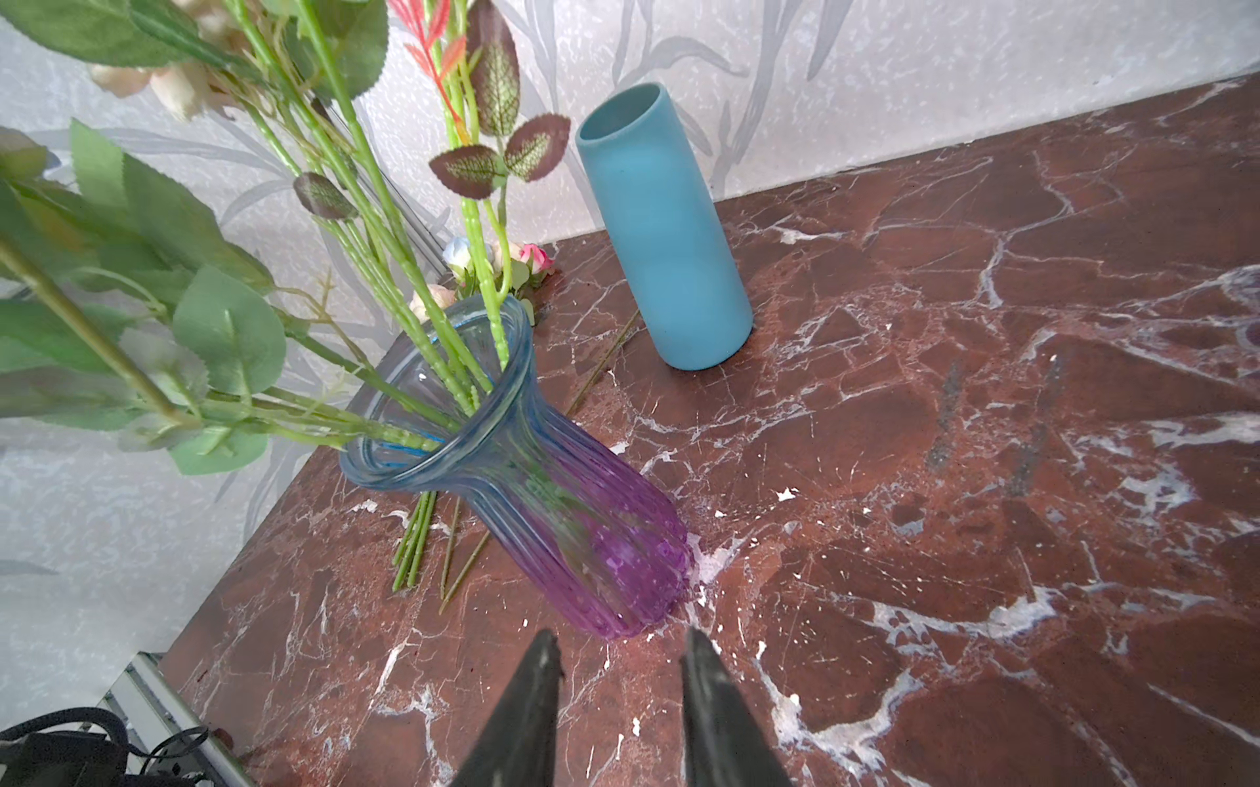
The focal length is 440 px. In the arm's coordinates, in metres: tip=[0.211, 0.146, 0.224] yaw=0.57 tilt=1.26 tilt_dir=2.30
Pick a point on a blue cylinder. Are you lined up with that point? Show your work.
Blue cylinder: pixel (665, 231)
Spot straight below the gripper: (790, 762)
Error right in the image ≈ 0.012 m (as if seen from straight overhead; perspective puts the point's pixel left of the landing spot)
Error up in the image ≈ 0.285 m
Image right, in the arm's axes = (cos(yaw), sin(yaw)) = (cos(0.57), sin(0.57)) = (0.842, 0.540)
Image up, in the arm's axes = (-sin(yaw), cos(yaw)) = (-0.540, 0.842)
Move = error right · image right + error up · image up = 0.012 · (0.842, 0.540) + 0.285 · (-0.540, 0.842) = (-0.144, 0.246) m
Goal = tip + move = (0.211, 0.146) + (-0.144, 0.246) = (0.067, 0.392) m
Distance to move = √((-0.144)² + 0.246²) = 0.285 m
Lined up (within 0.02 m)? 0.285 ≥ 0.02, so no
